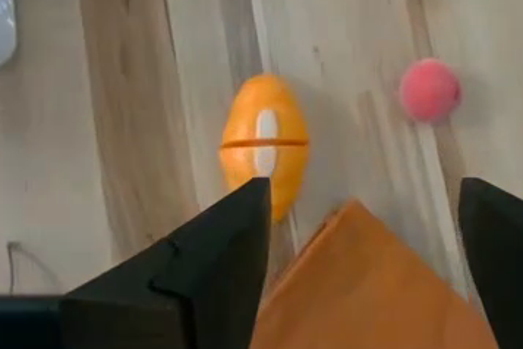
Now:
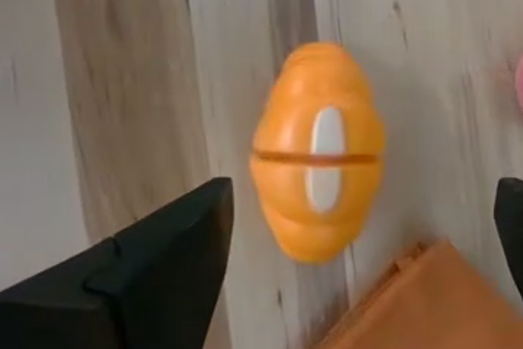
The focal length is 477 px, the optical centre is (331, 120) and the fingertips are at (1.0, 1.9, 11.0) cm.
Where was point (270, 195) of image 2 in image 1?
[231, 171]
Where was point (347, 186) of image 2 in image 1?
[281, 159]
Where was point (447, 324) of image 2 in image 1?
[363, 262]
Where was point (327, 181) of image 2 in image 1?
[267, 156]
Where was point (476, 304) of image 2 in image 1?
[383, 246]
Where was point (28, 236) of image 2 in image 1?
[65, 215]
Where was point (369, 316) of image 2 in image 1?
[305, 256]
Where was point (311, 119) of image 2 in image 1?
[255, 117]
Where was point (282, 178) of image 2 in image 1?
[238, 158]
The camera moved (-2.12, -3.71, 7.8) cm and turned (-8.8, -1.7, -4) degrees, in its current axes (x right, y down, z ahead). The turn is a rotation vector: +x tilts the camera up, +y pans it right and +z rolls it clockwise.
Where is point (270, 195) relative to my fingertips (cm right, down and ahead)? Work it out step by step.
In image 1: (231, 171)
Lens distortion: small
Corrected for the turn = (231, 171) rotated by (8.8, 1.7, 4) degrees = (245, 91)
Shift in y = 91 − 195 = -104 px
Pixels from centre = 91 − 120 = -29 px
Depth = (focal length × move down − pixels from centre × move ahead) ÷ shift = (477 × (-3.71) − (-29) × 7.8) ÷ (-104) = (-1769.67 − (-226.2)) ÷ (-104) = -1543.47 ÷ (-104) = 14.8 cm
Right of the camera = (x − centre x) × depth ÷ focal length = (270 − 331) × 14.8 ÷ 477 = -1.9 cm
Down from the camera = (y − centre y) × depth ÷ focal length = (195 − 120) × 14.8 ÷ 477 = 2.3 cm
Offset = (right, down, depth) − fingertips = (-1.9, 2.3, 14.8) − (1.0, 1.9, 11.0) = (-2.9, 0.4, 3.8) cm
Would closing now pinch that exact spot? no
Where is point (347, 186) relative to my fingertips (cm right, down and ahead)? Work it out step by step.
In image 1: (281, 159)
Lens distortion: small
Corrected for the turn = (281, 159) rotated by (8.8, 1.7, 4) degrees = (295, 83)
Shift in y = 83 − 186 = -103 px
Pixels from centre = 83 − 120 = -37 px
Depth = (focal length × move down − pixels from centre × move ahead) ÷ shift = (477 × (-3.71) − (-37) × 7.8) ÷ (-103) = (-1769.67 − (-288.6)) ÷ (-103) = -1481.07 ÷ (-103) = 14.4 cm
Right of the camera = (x − centre x) × depth ÷ focal length = (347 − 331) × 14.4 ÷ 477 = 0.5 cm
Down from the camera = (y − centre y) × depth ÷ focal length = (186 − 120) × 14.4 ÷ 477 = 2.0 cm
Offset = (right, down, depth) − fingertips = (0.5, 2.0, 14.4) − (1.0, 1.9, 11.0) = (-0.5, 0.1, 3.4) cm
Would closing now pinch that exact spot? no
